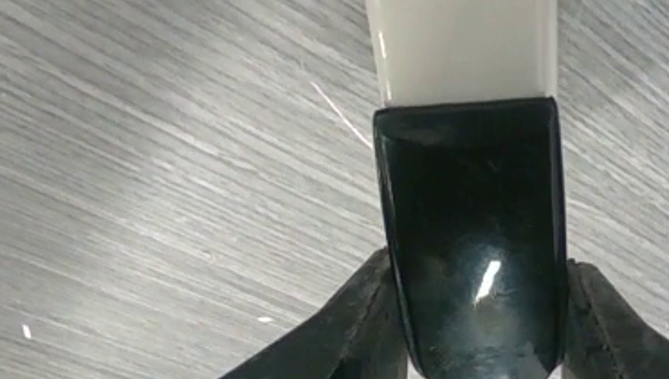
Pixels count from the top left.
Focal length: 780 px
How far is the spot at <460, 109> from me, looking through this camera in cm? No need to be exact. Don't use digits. Eleven centimetres.
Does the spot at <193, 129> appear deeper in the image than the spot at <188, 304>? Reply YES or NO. NO.
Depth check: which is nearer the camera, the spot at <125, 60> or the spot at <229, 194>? The spot at <125, 60>.
